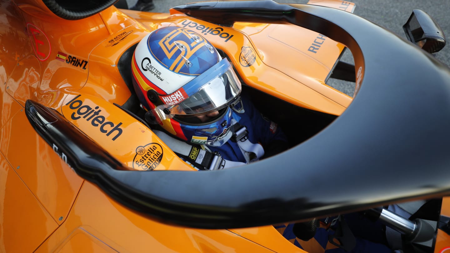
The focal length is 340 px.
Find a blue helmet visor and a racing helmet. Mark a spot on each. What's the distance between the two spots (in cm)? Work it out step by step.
Blue helmet visor: at (204, 93), depth ≈ 84.6 cm
Racing helmet: at (186, 86), depth ≈ 83.0 cm
Difference in the image plane ≈ 4.7 cm
Depth difference = 84.6 − 83.0 = 1.6 cm
Distance = √(difference in the image plane² + depth difference²) = √(4.7² + 1.6²) = 5.0 cm
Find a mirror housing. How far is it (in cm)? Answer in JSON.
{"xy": [425, 32], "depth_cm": 89.8}
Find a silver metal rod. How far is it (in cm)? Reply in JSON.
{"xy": [397, 222], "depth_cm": 74.1}
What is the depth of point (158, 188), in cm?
44.7
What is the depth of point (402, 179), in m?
0.395
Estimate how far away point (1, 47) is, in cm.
107.3
